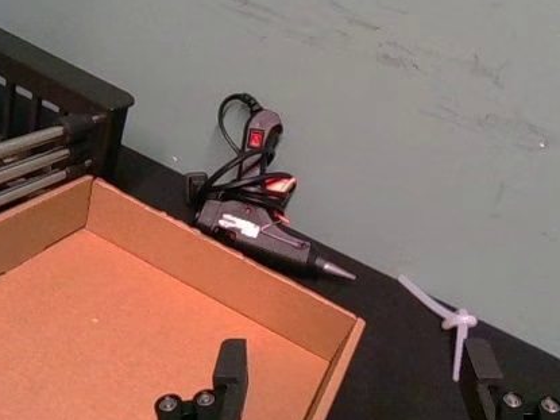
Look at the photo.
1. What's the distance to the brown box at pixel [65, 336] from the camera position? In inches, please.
approximately 11.6 in
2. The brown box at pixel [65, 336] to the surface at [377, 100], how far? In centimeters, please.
approximately 25.0 cm
